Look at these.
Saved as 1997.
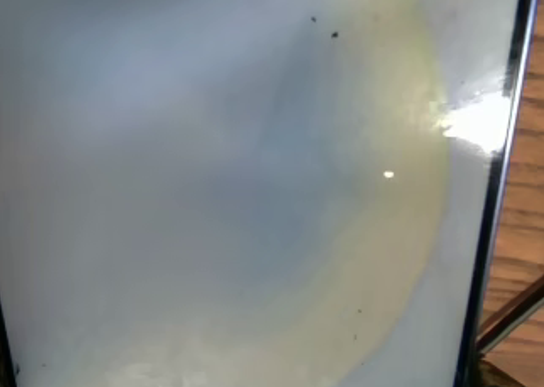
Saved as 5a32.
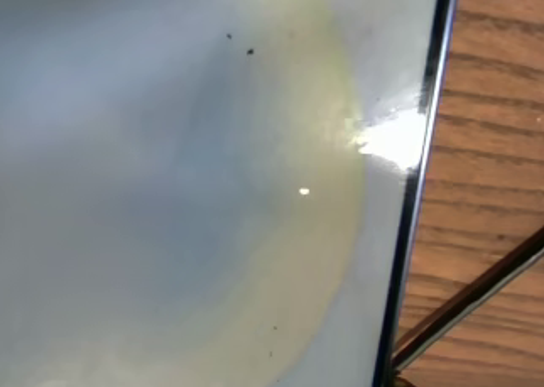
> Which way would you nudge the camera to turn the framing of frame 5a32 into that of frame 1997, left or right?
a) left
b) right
a
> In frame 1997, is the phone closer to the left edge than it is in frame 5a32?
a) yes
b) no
b
